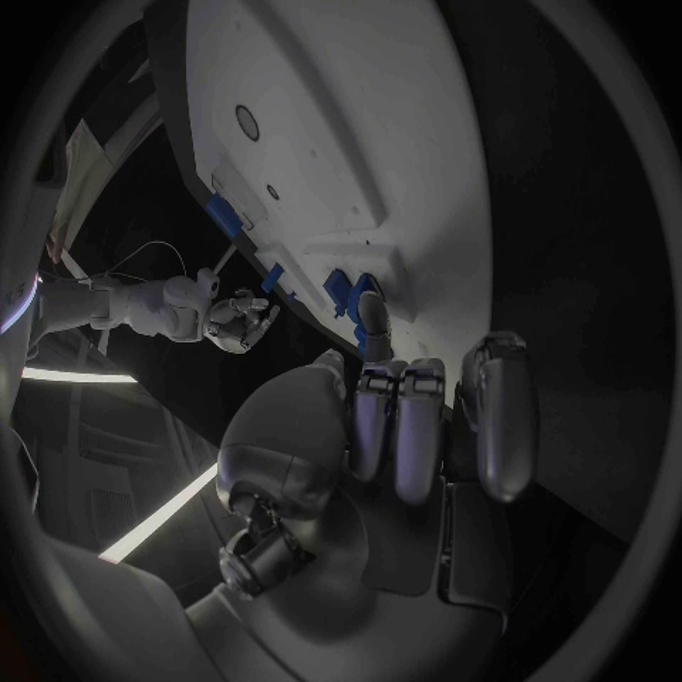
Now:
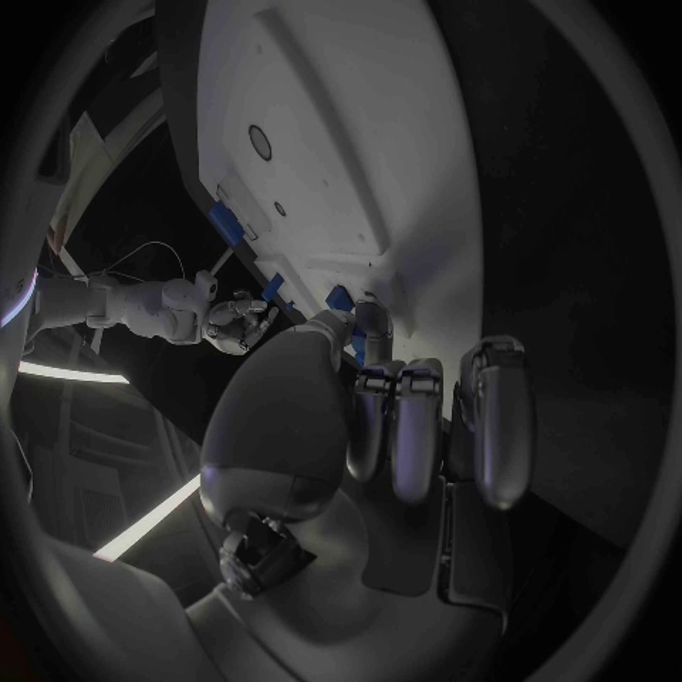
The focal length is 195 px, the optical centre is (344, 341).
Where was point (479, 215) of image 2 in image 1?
[484, 172]
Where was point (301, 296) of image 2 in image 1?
[301, 284]
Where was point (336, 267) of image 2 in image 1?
[333, 250]
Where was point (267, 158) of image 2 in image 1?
[255, 138]
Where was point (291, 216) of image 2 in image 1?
[285, 198]
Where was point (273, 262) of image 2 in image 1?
[272, 252]
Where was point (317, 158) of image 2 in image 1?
[303, 128]
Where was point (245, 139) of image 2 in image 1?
[233, 122]
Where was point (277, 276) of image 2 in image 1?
[277, 266]
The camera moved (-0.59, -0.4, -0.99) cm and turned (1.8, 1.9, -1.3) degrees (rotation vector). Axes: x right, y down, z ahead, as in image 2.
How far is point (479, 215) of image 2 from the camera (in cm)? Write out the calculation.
Same point in image 1: (484, 172)
Lens distortion: too large to triangulate
Depth by eye: about 6.0 cm
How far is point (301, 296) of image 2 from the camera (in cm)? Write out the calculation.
Same point in image 1: (301, 284)
Lens distortion: too large to triangulate
Depth by eye: about 28.6 cm
